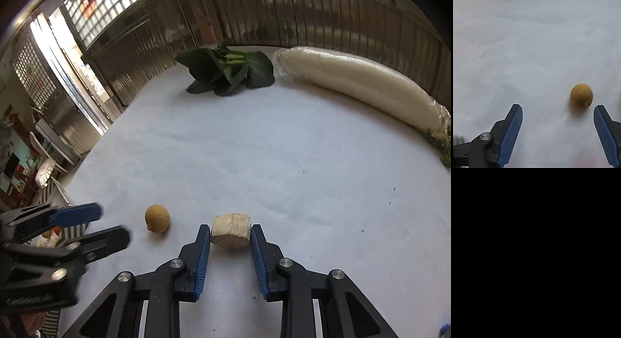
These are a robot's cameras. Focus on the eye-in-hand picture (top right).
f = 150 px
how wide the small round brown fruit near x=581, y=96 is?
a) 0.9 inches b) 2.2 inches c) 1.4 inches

a

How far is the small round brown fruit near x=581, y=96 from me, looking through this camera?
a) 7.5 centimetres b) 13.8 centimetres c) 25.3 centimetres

b

